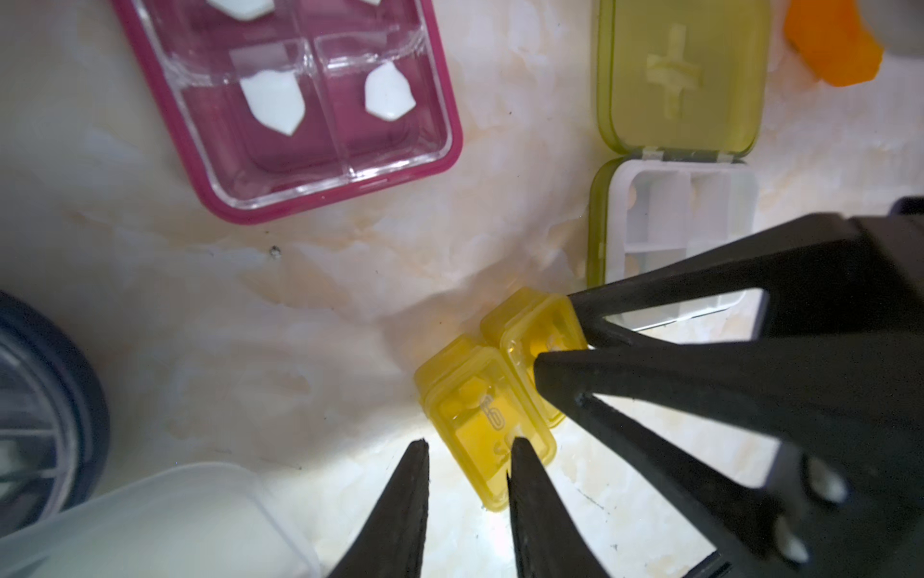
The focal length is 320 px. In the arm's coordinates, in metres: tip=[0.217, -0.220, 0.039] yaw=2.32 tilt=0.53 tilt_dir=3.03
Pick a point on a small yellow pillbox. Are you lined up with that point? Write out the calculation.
Small yellow pillbox: at (475, 400)
Where the gripper would land: (460, 458)
Error right in the image ≈ 0.006 m
Error up in the image ≈ 0.015 m
Image right, in the arm's axes = (cos(yaw), sin(yaw)) = (cos(2.32), sin(2.32)) = (-0.681, 0.732)
Image up, in the arm's axes = (-sin(yaw), cos(yaw)) = (-0.732, -0.681)
Move = error right * image right + error up * image up = 0.006 * (-0.681, 0.732) + 0.015 * (-0.732, -0.681) = (-0.015, -0.006) m
Target = tip + move = (0.217, -0.220) + (-0.015, -0.006) = (0.202, -0.226) m
Distance to move = sqrt((-0.015)^2 + (-0.006)^2) = 0.016 m
Lined up (within 0.02 m)? 0.016 < 0.02, so yes
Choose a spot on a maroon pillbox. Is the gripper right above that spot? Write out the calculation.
Maroon pillbox: at (300, 100)
Where the gripper would land: (460, 458)
Error right in the image ≈ -0.037 m
Error up in the image ≈ 0.095 m
Image right, in the arm's axes = (cos(yaw), sin(yaw)) = (cos(2.32), sin(2.32)) = (-0.681, 0.732)
Image up, in the arm's axes = (-sin(yaw), cos(yaw)) = (-0.732, -0.681)
Move = error right * image right + error up * image up = -0.037 * (-0.681, 0.732) + 0.095 * (-0.732, -0.681) = (-0.044, -0.092) m
Target = tip + move = (0.217, -0.220) + (-0.044, -0.092) = (0.173, -0.312) m
Distance to move = sqrt((-0.044)^2 + (-0.092)^2) = 0.102 m
Lined up (within 0.02 m)? 0.102 >= 0.02, so no
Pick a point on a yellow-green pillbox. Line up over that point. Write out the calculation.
Yellow-green pillbox: at (675, 235)
Where the gripper would land: (460, 458)
Error right in the image ≈ 0.107 m
Error up in the image ≈ 0.062 m
Image right, in the arm's axes = (cos(yaw), sin(yaw)) = (cos(2.32), sin(2.32)) = (-0.681, 0.732)
Image up, in the arm's axes = (-sin(yaw), cos(yaw)) = (-0.732, -0.681)
Move = error right * image right + error up * image up = 0.107 * (-0.681, 0.732) + 0.062 * (-0.732, -0.681) = (-0.118, 0.036) m
Target = tip + move = (0.217, -0.220) + (-0.118, 0.036) = (0.099, -0.184) m
Distance to move = sqrt((-0.118)^2 + 0.036^2) = 0.123 m
Lined up already (within 0.02 m)? 0.123 >= 0.02, so no
